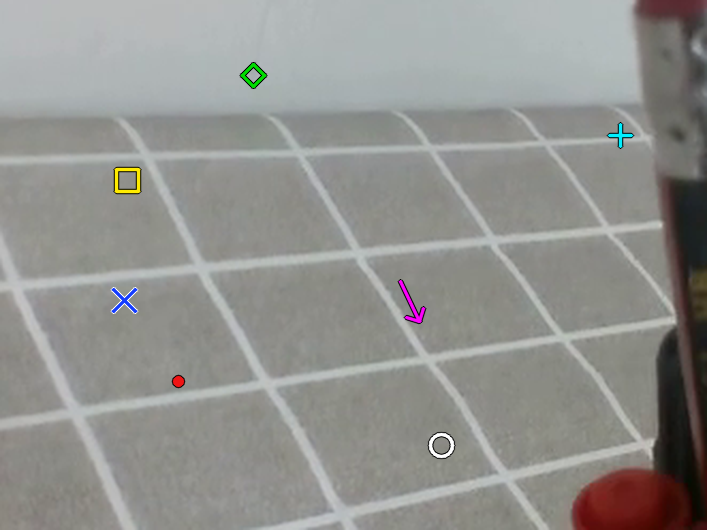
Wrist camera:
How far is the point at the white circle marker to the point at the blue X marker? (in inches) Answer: It comes to 3.3 inches.
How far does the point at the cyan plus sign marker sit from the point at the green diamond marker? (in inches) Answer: Around 5.5 inches, point to point.
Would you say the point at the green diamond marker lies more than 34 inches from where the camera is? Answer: no
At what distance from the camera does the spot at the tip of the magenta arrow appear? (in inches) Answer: Around 13.4 inches.
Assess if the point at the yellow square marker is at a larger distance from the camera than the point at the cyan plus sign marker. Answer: no
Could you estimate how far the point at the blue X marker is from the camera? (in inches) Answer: Roughly 12.1 inches from the viewpoint.
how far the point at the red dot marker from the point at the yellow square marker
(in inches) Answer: 2.8 inches
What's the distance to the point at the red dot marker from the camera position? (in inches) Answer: The point at the red dot marker sits about 11.6 inches away.
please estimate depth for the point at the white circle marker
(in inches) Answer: The depth is 12.1 inches.
